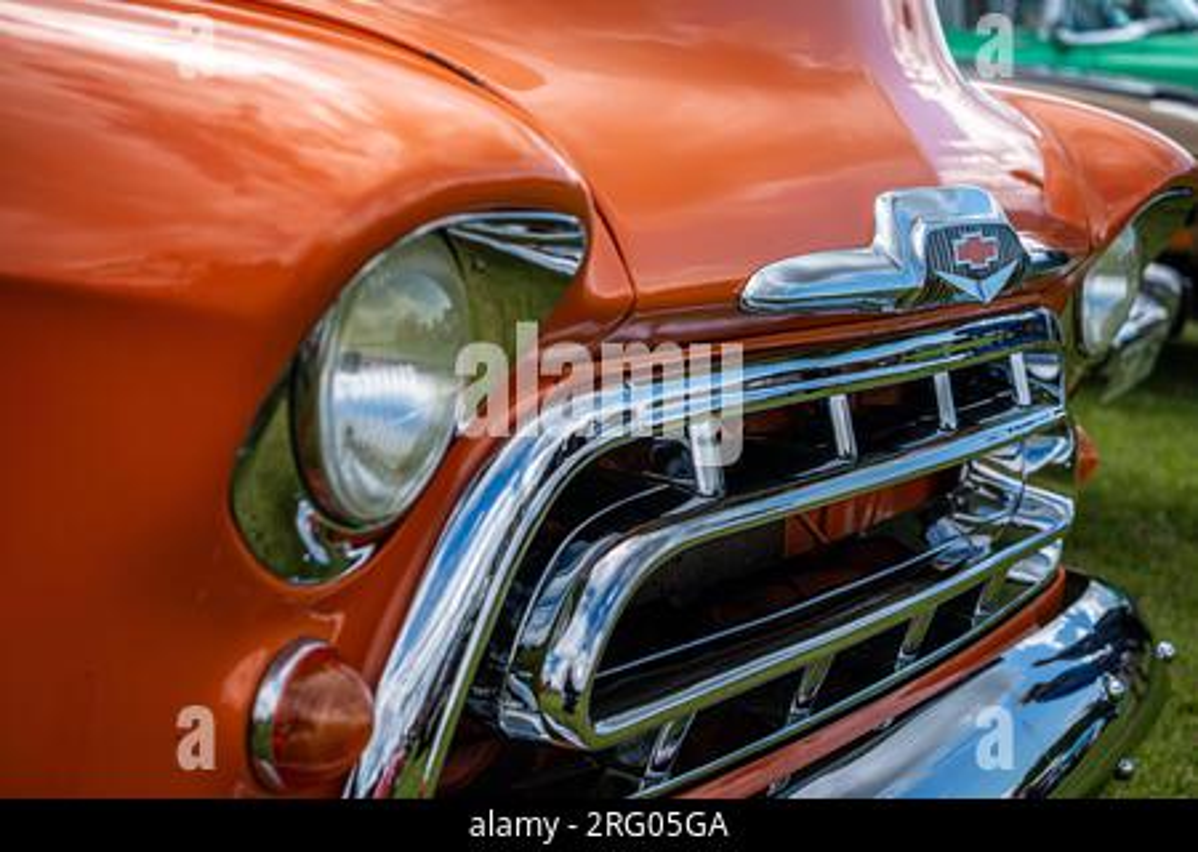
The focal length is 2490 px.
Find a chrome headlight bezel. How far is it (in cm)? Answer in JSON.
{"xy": [294, 408], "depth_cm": 165.6}
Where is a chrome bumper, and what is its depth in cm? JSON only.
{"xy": [1020, 717], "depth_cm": 228.7}
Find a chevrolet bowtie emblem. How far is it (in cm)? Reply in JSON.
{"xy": [909, 259], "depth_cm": 206.8}
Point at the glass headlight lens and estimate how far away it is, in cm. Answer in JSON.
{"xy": [384, 384], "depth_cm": 170.2}
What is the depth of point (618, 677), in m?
1.96
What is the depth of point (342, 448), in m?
1.69
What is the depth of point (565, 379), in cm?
186.1
